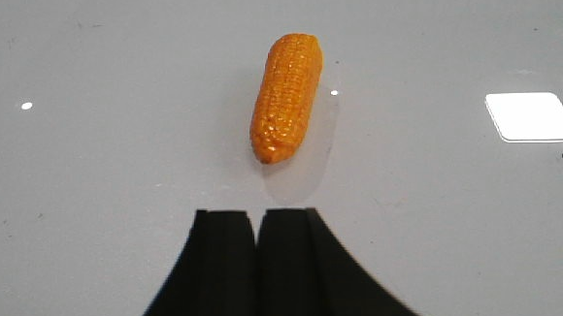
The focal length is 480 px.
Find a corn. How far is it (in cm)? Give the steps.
Position in the image: (294, 64)
Endpoints: (259, 92), (312, 105)
Span in pixels = sqrt((312 - 259)**2 + (105 - 92)**2) = 55 px
Actual span ~ 3.9 cm
Depth = focal length * actual span / span in pixels = 480 * 3.9 / 55 = 34.0 cm
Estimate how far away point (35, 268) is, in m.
0.285
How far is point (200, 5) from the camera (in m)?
0.558
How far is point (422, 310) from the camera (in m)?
0.243
